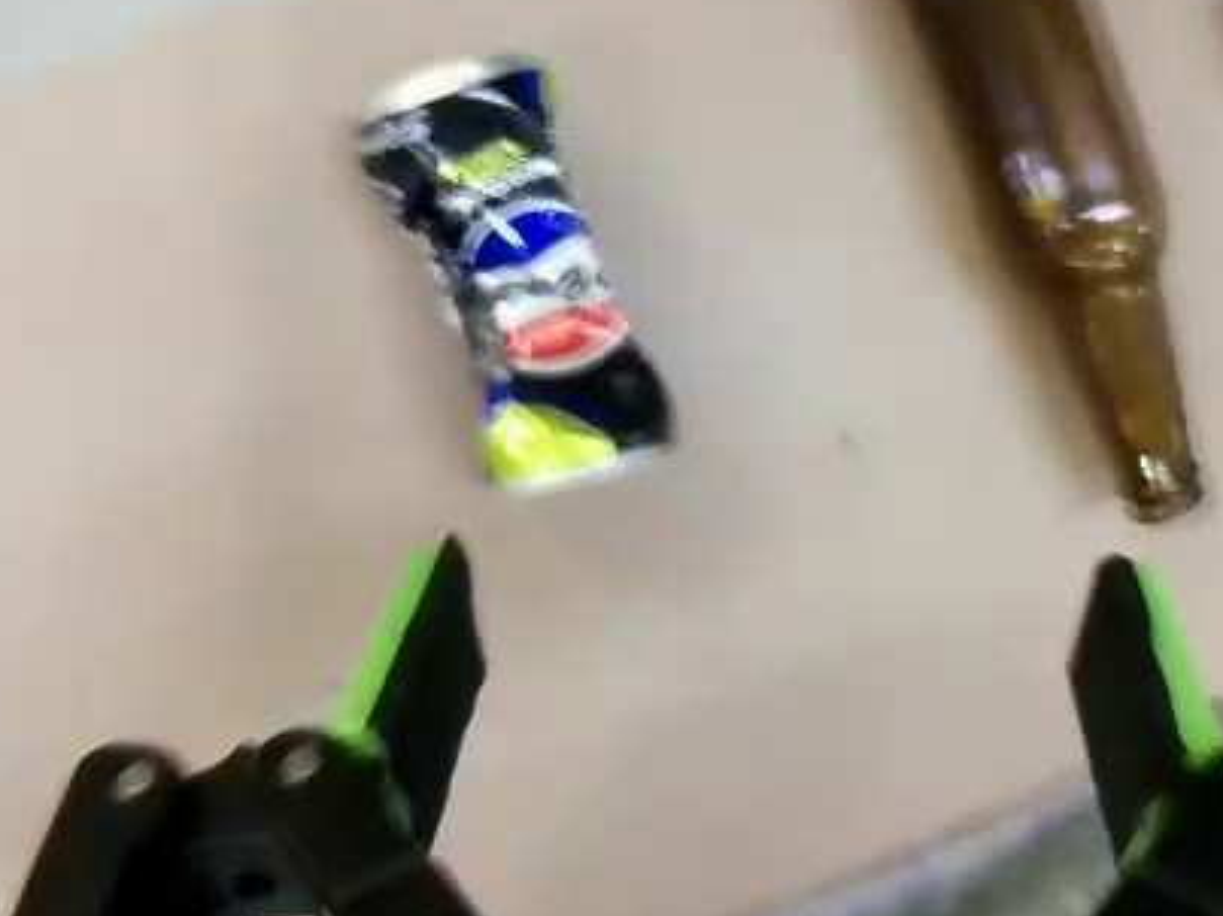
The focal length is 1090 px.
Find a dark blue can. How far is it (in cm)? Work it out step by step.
Location: (511, 316)
Endpoints: (431, 64), (590, 474)
Size in the image = sqrt((590 - 431)^2 + (474 - 64)^2) = 440 px
Actual size: about 11.5 cm
Depth = focal length * actual size / size in the image = 1090 * 11.5 / 440 = 28.5 cm
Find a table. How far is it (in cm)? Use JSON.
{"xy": [65, 417], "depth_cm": 26.8}
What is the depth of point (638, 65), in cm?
31.8
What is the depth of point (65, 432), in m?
0.27
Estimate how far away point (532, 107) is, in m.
0.28
